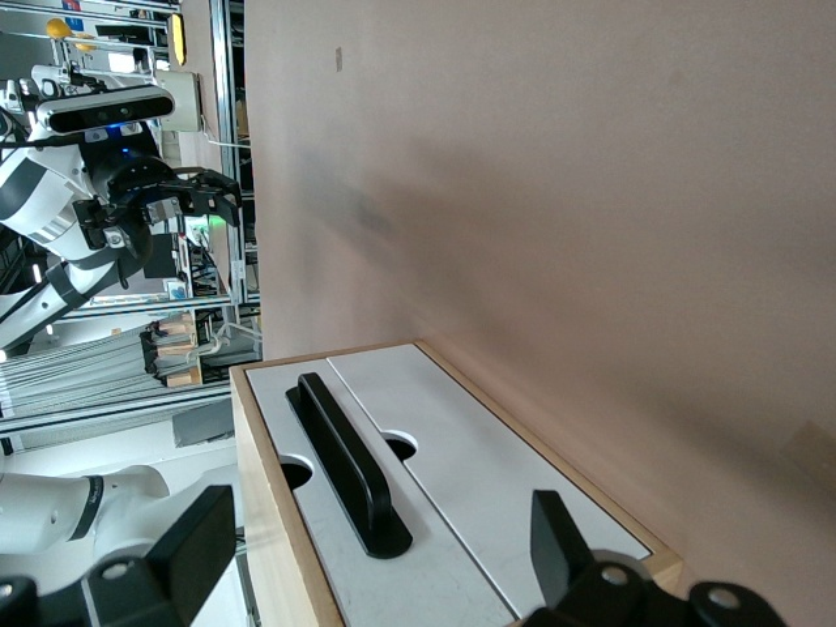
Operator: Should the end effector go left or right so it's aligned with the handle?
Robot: I'm going with left.
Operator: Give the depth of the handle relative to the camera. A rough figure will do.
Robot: Close to 35 centimetres.
